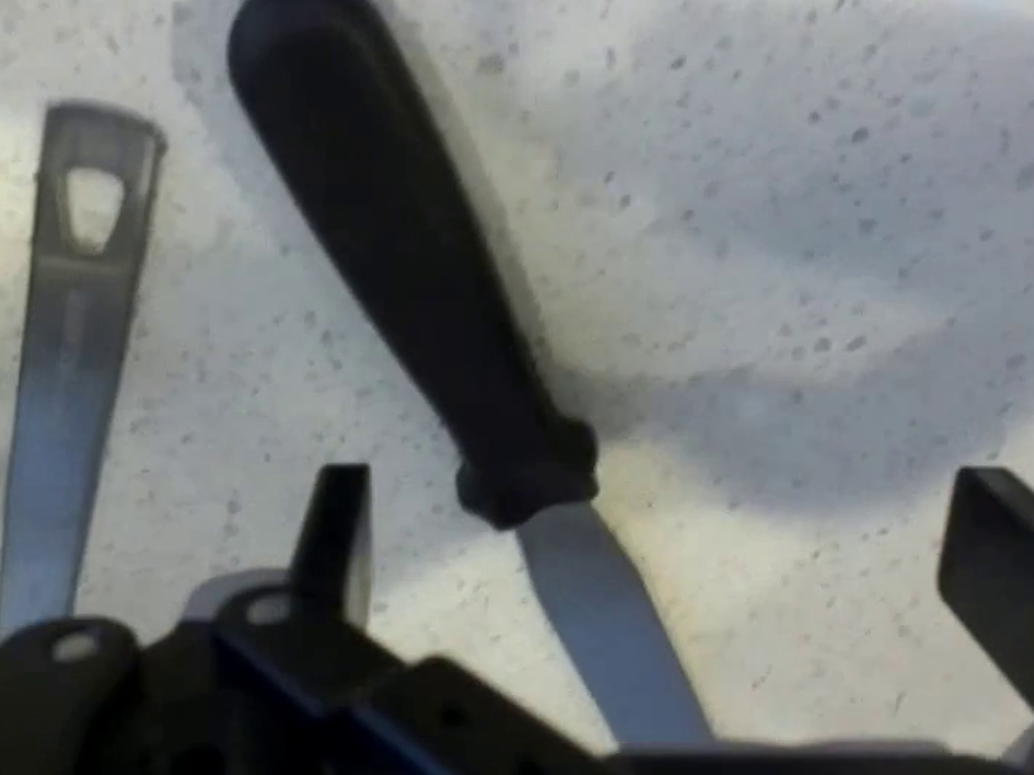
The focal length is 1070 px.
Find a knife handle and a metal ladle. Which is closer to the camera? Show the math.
Knife handle: at (399, 223), depth ≈ 20.1 cm
Metal ladle: at (71, 368), depth ≈ 23.0 cm
Compare the depths: 20.1 < 23.0
Closer to the camera: knife handle
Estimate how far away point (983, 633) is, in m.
0.15
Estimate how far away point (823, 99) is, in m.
0.21
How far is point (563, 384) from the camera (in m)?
0.25
